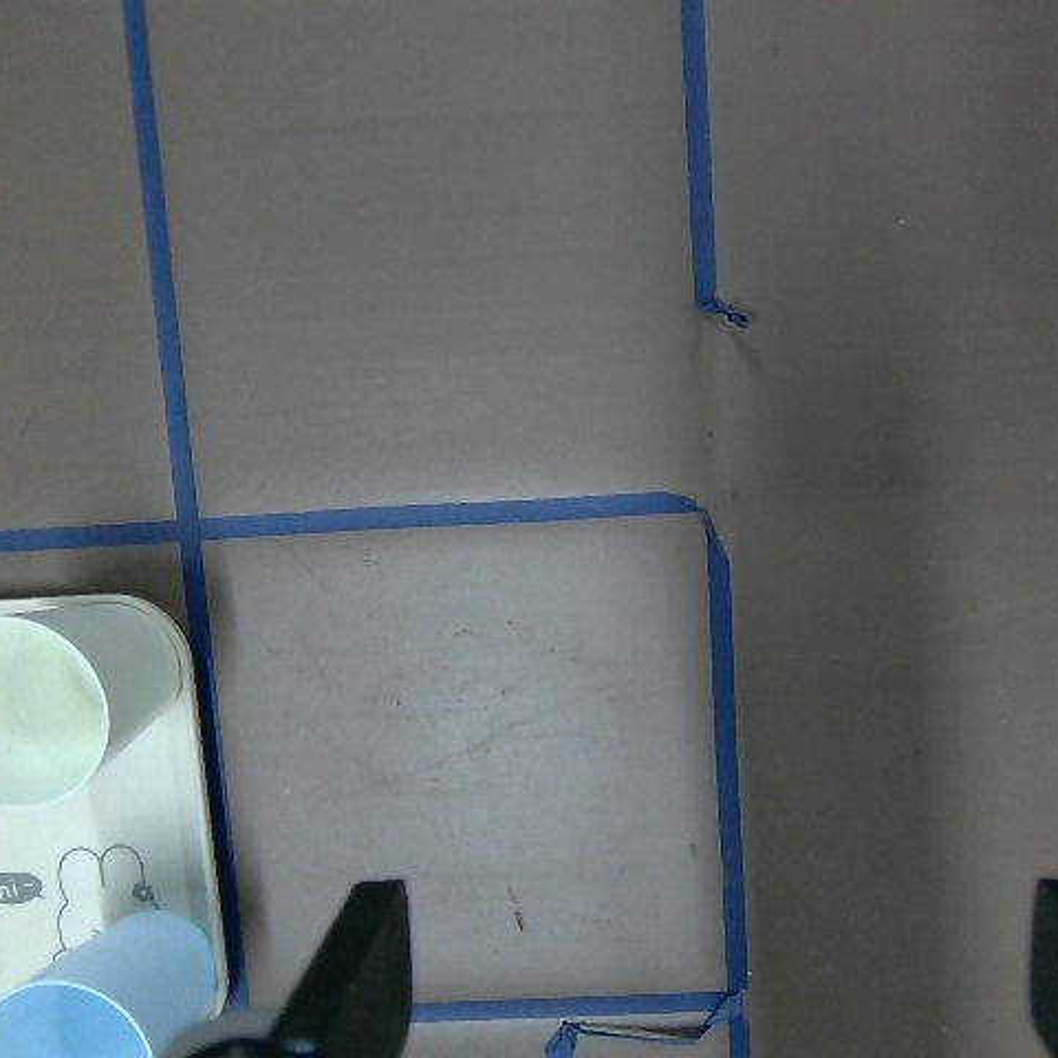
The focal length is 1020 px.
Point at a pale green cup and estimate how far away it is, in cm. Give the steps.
Position in the image: (18, 708)
Opposite edges: (60, 609), (60, 799)
Apparent size = 799 − 609 = 190 px
Real size ≈ 7.6 cm
Distance = focal length × real size ÷ apparent size = 1020 × 7.6 ÷ 190 = 40.8 cm
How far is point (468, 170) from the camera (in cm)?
44.3
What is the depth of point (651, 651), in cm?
46.7
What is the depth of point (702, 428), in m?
0.454
